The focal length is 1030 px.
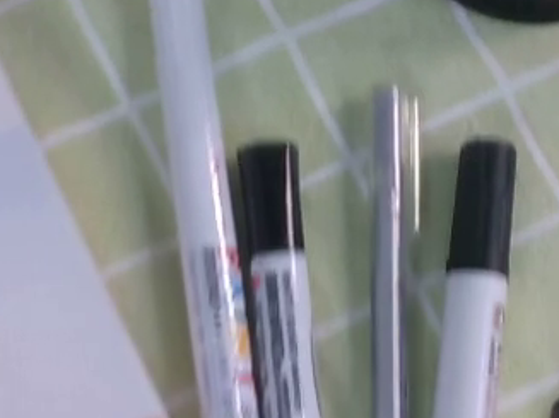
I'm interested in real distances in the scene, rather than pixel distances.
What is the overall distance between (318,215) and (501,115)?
0.058 meters

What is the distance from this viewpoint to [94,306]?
0.822 ft

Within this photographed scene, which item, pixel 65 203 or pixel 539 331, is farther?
pixel 539 331

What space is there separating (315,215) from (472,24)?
0.070 meters

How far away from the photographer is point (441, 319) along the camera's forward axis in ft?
0.910

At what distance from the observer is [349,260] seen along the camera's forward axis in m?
0.279

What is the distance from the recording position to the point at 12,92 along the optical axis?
0.258 meters

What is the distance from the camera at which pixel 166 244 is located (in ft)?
0.903

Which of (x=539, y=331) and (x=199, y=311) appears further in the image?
(x=539, y=331)

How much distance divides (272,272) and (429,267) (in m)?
0.046

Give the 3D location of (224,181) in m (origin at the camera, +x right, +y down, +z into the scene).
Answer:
(-0.014, -0.007, 0.268)

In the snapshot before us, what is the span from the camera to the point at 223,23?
0.943 feet

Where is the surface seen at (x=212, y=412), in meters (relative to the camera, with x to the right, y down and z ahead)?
(-0.017, 0.051, 0.255)

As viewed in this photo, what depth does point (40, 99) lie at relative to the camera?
0.279 m

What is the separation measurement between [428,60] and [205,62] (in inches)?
2.46

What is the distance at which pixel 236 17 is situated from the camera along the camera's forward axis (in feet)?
0.945

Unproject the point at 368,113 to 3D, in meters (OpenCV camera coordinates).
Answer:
(0.024, -0.026, 0.286)

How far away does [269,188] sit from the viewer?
0.871 feet

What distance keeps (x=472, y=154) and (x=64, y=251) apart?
10.9 cm

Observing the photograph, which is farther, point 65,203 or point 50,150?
point 50,150
